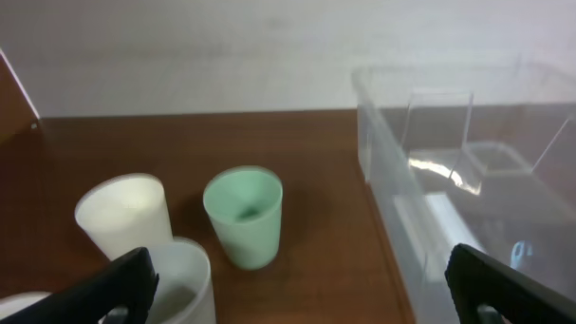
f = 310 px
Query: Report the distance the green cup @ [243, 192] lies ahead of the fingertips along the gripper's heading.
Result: 21.9 centimetres
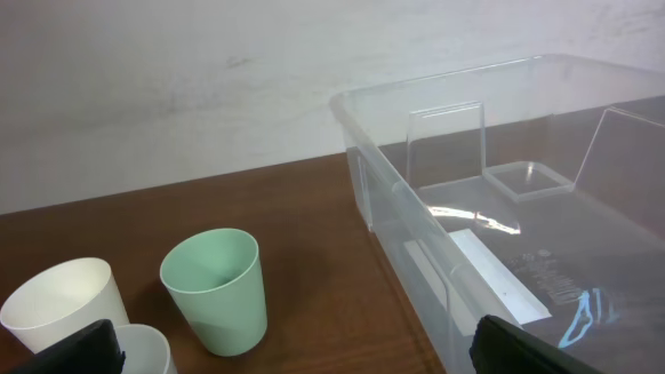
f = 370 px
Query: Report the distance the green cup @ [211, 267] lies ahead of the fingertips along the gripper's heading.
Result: 20.2 centimetres
